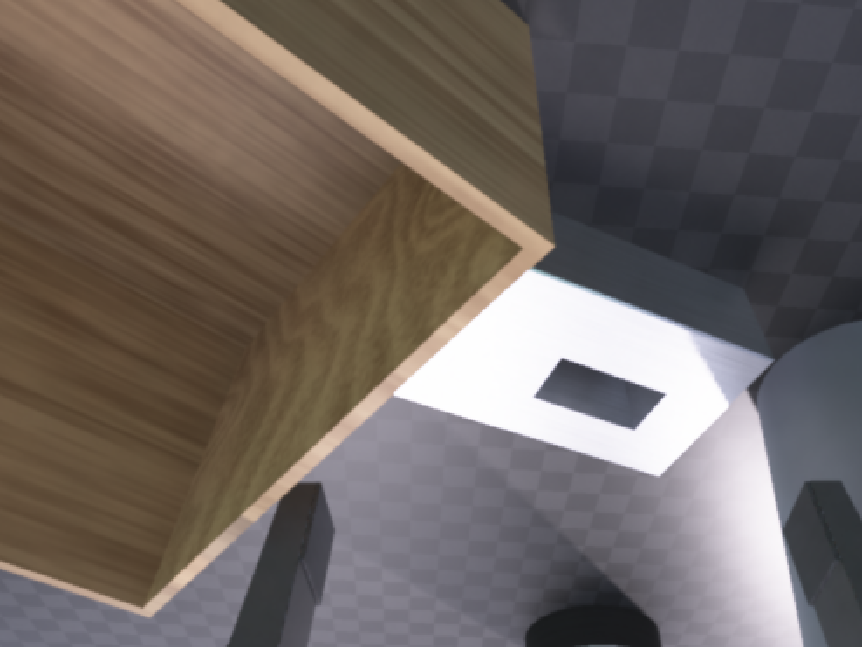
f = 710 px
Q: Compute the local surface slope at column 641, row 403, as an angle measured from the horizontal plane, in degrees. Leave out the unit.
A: 90
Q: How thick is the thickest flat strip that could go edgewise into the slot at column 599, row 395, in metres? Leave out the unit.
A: 0.013
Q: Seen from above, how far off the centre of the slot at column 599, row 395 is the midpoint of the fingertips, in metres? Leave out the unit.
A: 0.012
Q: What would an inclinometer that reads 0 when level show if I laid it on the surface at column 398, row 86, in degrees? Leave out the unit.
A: 90
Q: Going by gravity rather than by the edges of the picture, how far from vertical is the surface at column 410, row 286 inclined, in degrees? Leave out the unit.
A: 0
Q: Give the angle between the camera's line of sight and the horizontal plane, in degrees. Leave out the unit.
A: 49
